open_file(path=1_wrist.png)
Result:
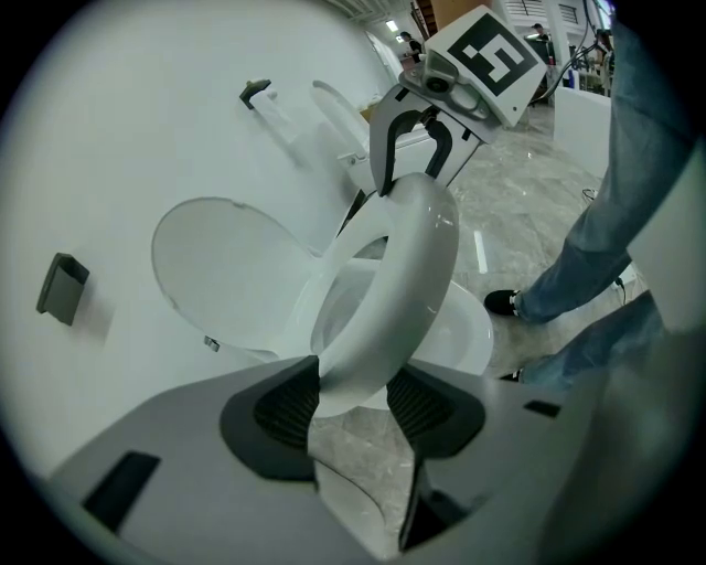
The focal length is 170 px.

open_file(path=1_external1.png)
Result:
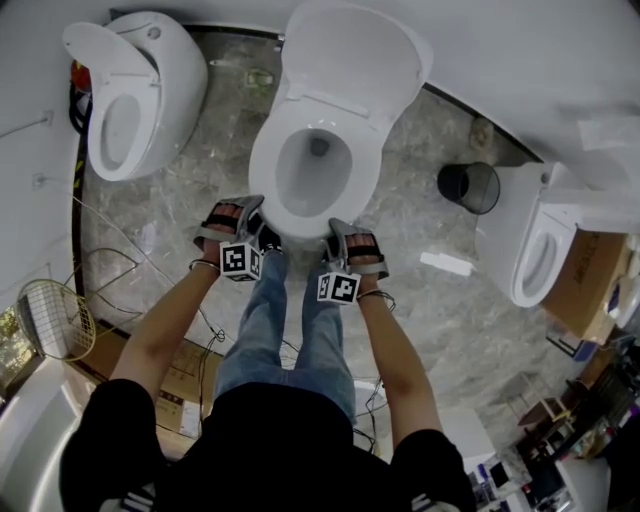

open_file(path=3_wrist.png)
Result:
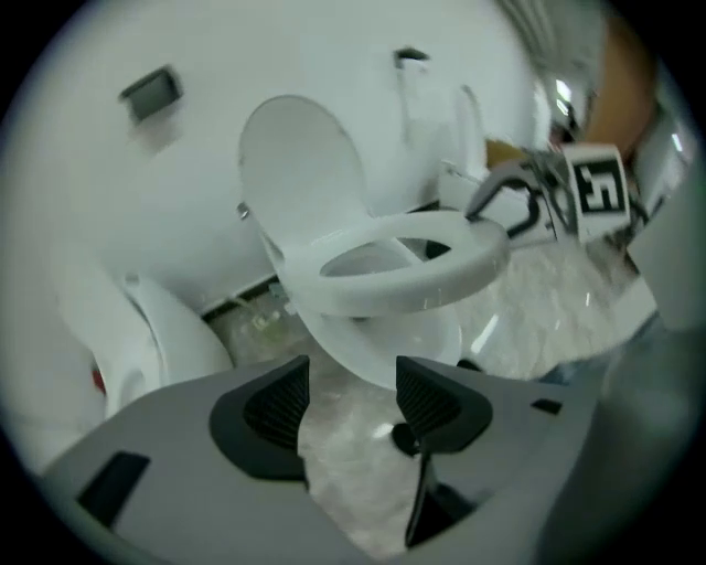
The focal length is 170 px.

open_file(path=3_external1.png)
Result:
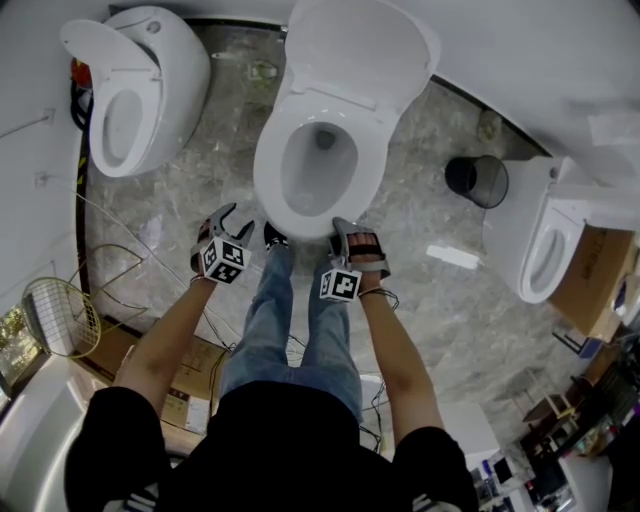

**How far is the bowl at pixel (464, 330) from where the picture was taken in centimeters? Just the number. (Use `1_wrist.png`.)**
28.4

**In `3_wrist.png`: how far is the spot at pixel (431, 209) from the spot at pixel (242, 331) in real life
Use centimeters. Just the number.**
167.2

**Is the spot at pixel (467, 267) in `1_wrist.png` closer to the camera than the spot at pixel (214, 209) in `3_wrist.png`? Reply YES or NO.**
NO.

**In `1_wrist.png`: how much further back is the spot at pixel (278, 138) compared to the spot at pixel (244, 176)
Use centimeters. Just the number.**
10.4

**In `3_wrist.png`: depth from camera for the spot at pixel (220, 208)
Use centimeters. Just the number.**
54.5

